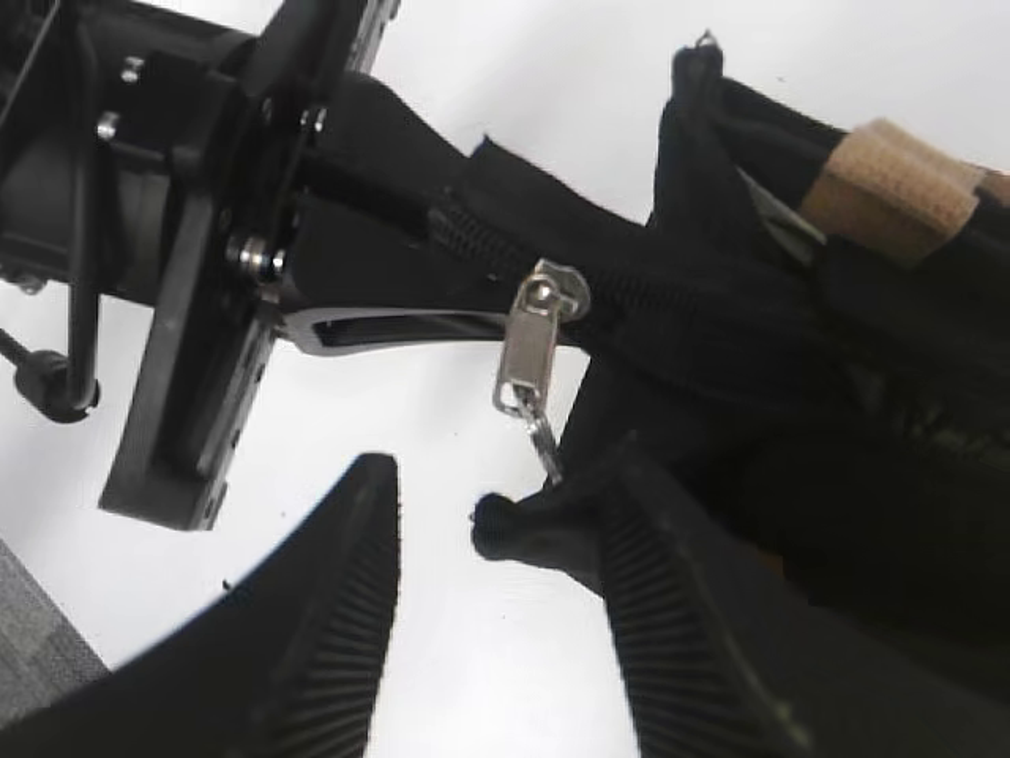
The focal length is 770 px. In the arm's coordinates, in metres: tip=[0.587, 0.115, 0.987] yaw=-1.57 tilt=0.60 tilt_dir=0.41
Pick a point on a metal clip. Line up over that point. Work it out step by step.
Metal clip: pixel (553, 299)
Spot straight below the gripper: (533, 500)
Gap right in the picture ≈ 0.008 m
Gap up in the picture ≈ 0.034 m
Picture right, in the arm's axes = (cos(yaw), sin(yaw)) = (cos(-1.57), sin(-1.57)) = (0.001, -1.000)
Picture up, in the arm's axes = (-sin(yaw), cos(yaw)) = (1.000, 0.001)
Move = gap right × picture right + gap up × picture up = 0.008 × (0.001, -1.000) + 0.034 × (1.000, 0.001) = (0.034, -0.008) m
Target = tip + move = (0.587, 0.115) + (0.034, -0.008) = (0.621, 0.107) m
Length of the move = √(0.034² + (-0.008)²) = 0.035 m
Lined up before moving (within 0.02 m)? 0.035 ≥ 0.02, so no
